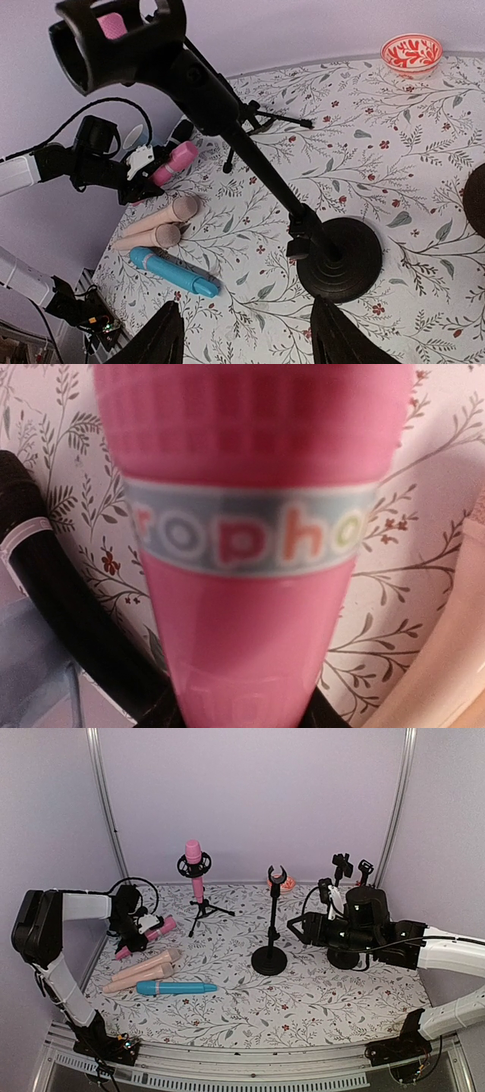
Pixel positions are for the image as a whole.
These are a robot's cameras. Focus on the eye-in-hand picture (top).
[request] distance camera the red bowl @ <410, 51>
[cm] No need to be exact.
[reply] ~37 cm
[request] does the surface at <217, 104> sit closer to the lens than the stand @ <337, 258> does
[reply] yes
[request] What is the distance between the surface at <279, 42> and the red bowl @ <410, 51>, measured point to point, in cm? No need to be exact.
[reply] ~33 cm
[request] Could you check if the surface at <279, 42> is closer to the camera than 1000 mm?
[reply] yes
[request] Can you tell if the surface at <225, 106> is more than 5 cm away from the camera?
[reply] yes
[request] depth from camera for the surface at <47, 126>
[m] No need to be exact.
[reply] ~0.55 m
